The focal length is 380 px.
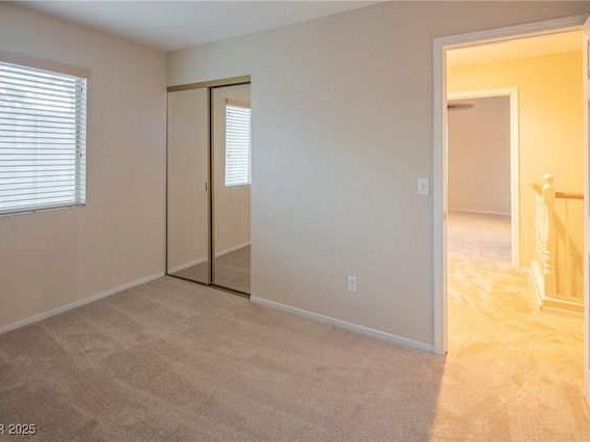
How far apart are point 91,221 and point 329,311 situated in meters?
2.33

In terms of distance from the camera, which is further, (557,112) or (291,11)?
(557,112)

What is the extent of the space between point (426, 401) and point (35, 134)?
3413 millimetres

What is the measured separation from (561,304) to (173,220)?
386 cm

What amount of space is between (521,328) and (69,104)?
417cm

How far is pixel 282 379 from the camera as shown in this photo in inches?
90.3

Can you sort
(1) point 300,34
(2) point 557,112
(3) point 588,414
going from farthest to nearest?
1. (2) point 557,112
2. (1) point 300,34
3. (3) point 588,414

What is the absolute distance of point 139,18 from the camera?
3102 mm

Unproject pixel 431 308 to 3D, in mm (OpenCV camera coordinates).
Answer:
(951, 611, 2598)

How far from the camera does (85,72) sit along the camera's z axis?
3.39 meters

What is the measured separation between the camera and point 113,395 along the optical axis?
215cm

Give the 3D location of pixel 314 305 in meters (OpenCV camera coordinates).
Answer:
(0.16, 0.71, 3.19)

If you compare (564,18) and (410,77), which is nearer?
(564,18)

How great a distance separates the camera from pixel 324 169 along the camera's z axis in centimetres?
304

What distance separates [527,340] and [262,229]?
2.29m

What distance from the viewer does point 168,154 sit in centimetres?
423

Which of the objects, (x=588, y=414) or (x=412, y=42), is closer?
(x=588, y=414)

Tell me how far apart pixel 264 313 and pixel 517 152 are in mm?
3463

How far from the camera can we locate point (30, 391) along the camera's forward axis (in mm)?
2197

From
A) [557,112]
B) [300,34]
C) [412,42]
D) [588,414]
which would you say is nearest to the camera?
[588,414]

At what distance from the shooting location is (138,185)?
3.96 metres

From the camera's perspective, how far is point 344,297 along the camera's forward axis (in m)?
3.01

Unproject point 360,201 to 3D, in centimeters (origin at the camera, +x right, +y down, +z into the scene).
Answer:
(50, -15, 286)
